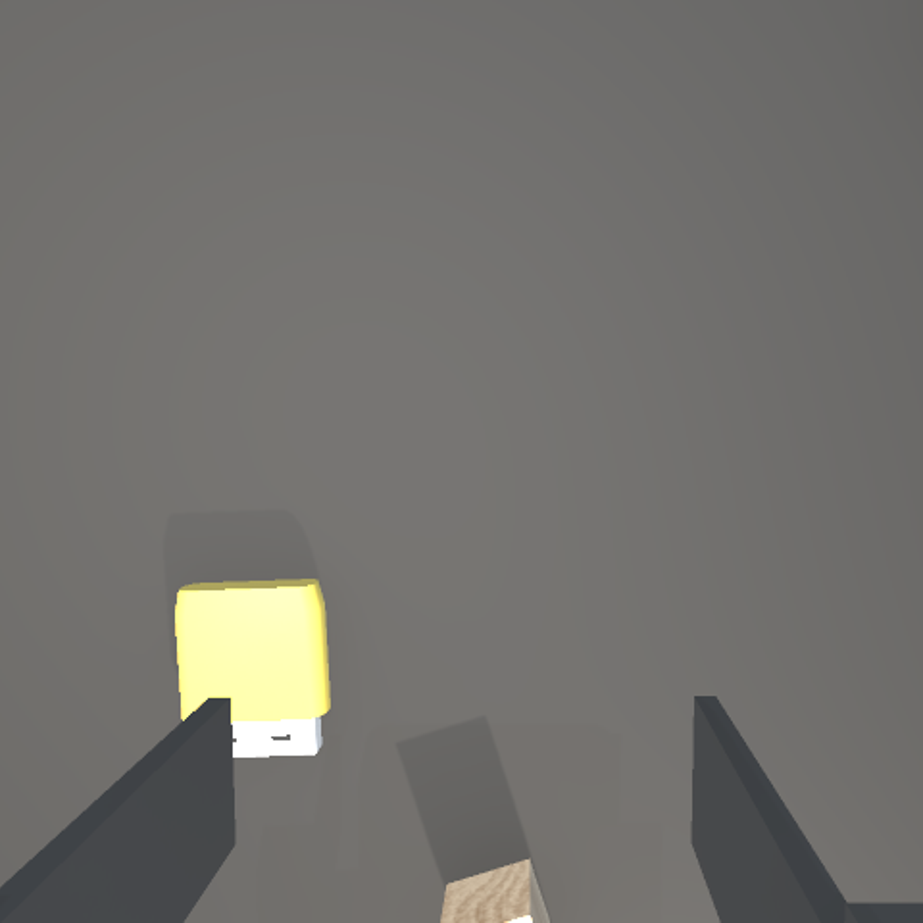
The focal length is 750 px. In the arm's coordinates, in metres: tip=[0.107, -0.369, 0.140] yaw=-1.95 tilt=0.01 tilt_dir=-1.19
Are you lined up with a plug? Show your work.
Plug: pixel (256, 660)
Spot straight below the gripper: (491, 607)
Gap right in the image ≈ -0.056 m
Gap up in the image ≈ -0.011 m
Image right, in the arm's axes = (cos(yaw), sin(yaw)) = (cos(-1.95), sin(-1.95)) = (-0.370, -0.929)
Image up, in the arm's axes = (-sin(yaw), cos(yaw)) = (0.929, -0.370)
Move = gap right × image right + gap up × image up = -0.056 × (-0.370, -0.929) + (-0.011) × (0.929, -0.370) = (0.011, 0.056) m
Goal = tip + move = (0.107, -0.369) + (0.011, 0.056) = (0.118, -0.313) m
Distance to move = √(0.011² + 0.056²) = 0.057 m
Lined up (within 0.02 m)? 0.057 ≥ 0.02, so no
